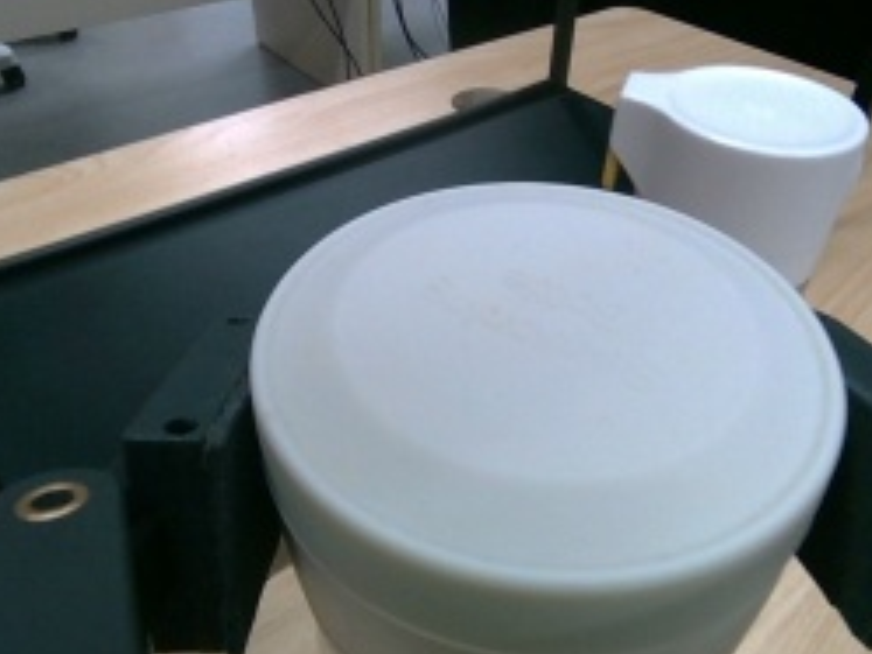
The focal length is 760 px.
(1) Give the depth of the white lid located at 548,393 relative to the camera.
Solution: It's 6.1 cm away.
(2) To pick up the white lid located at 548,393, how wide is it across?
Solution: I'd put it at 4.9 cm.
